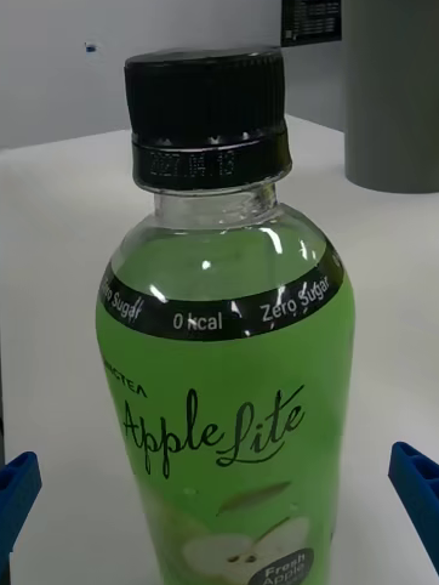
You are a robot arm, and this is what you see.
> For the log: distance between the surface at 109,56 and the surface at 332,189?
Somewhere around 4.5ft.
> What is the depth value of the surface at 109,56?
5.6ft.
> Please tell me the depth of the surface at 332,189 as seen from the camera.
Somewhere near 2.1ft.
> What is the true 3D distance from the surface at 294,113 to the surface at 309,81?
I get 0.5ft.
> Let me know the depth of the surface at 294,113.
It's 6.9ft away.
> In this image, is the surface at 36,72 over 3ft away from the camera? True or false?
true
